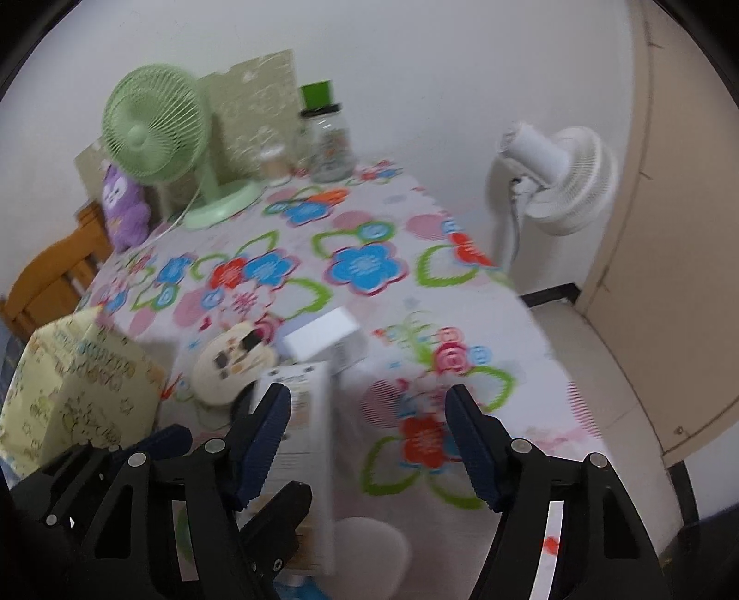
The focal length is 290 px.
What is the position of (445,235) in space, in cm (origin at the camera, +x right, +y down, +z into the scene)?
(9.0, -9.3, 30.9)

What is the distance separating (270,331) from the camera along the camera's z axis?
9.43 inches

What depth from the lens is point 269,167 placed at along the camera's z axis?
0.48m

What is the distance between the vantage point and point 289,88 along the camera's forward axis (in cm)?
42.2

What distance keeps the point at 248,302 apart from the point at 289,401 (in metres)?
0.19

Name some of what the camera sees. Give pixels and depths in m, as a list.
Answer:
- long white box (305, 438): 0.129 m

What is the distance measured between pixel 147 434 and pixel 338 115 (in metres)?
0.50

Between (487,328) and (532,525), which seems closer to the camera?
(532,525)

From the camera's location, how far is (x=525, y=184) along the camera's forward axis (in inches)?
20.04

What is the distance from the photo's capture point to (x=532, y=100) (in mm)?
481

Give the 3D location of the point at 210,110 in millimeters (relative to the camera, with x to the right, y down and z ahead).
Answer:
(-233, -306, 291)

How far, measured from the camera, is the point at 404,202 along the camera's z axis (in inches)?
14.81

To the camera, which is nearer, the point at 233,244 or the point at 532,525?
the point at 532,525

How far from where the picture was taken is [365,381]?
0.647 ft

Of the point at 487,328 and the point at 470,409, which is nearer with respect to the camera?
the point at 470,409

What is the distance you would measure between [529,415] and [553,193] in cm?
54.4

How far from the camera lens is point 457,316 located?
0.743 feet

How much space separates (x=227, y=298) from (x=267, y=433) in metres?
0.23
